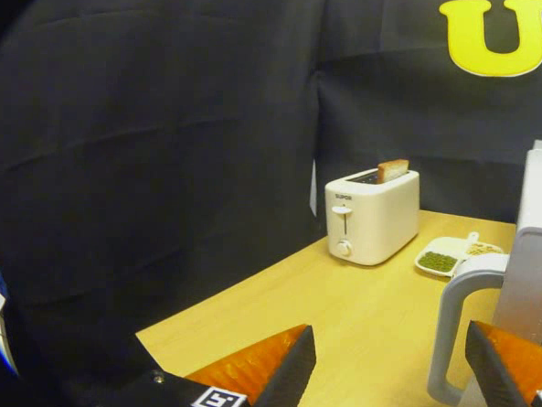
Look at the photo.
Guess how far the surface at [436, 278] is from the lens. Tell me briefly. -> Estimated at 413 millimeters.
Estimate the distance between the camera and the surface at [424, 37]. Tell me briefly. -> 639 millimeters from the camera.
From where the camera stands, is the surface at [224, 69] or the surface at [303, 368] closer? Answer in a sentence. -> The surface at [303, 368] is closer to the camera.
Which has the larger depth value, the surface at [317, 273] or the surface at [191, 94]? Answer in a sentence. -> The more distant is the surface at [191, 94].
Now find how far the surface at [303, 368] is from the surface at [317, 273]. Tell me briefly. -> Roughly 399 millimeters in a straight line.
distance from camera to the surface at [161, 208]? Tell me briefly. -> Estimated at 724 millimeters.
